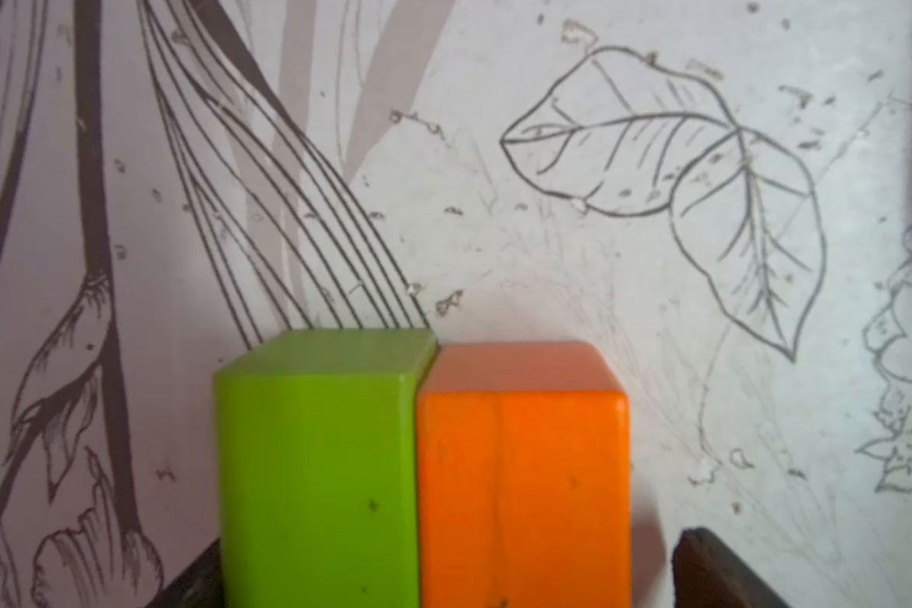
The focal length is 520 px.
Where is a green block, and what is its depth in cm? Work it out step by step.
Position in the image: (319, 397)
Endpoints: (221, 533), (417, 533)
Size in pixels = 417 - 221 = 196 px
Actual size ~ 2.9 cm
Distance = focal length * actual size / size in pixels = 520 * 2.9 / 196 = 7.7 cm
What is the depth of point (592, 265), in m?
0.100
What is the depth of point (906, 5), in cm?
9.3
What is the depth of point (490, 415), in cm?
7.4
